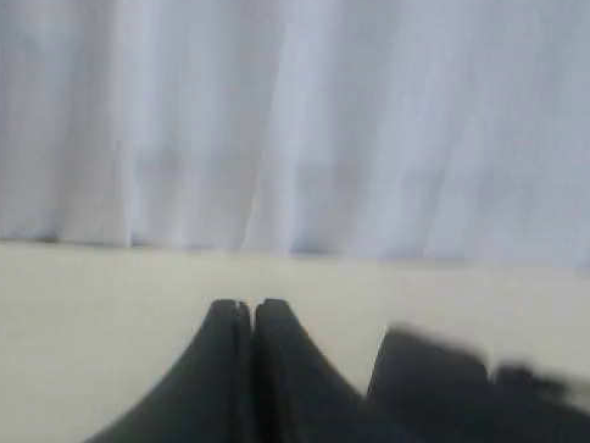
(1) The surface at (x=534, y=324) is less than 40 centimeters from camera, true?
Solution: Nope.
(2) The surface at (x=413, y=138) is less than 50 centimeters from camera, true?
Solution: Nope.
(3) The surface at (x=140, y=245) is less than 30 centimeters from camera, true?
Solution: Nope.
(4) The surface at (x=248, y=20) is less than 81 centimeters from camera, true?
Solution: Yep.
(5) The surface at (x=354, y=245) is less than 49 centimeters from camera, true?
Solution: Nope.
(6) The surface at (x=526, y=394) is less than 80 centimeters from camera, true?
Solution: Yep.
